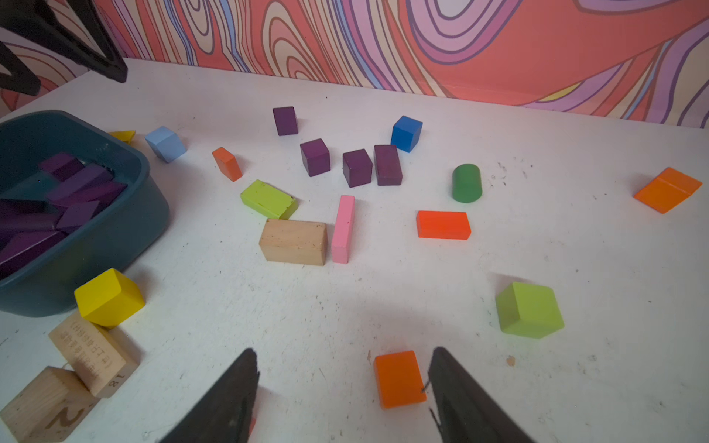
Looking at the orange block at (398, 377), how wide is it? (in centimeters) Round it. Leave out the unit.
3

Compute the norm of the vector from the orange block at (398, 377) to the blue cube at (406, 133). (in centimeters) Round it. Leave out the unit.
27

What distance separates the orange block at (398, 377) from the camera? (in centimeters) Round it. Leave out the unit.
17

